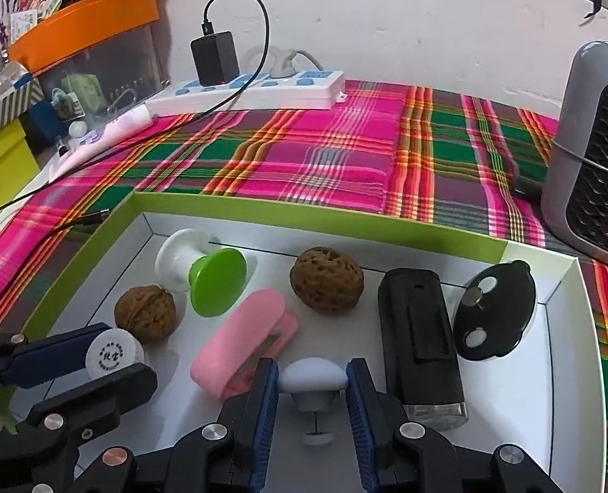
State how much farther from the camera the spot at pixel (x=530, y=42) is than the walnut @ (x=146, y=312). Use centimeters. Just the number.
17.4
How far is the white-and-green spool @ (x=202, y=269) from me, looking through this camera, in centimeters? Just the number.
13.2
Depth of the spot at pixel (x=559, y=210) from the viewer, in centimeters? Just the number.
14.9
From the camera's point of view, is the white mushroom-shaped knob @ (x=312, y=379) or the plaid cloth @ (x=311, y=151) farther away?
plaid cloth
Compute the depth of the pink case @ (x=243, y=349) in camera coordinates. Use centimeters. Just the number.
11.3
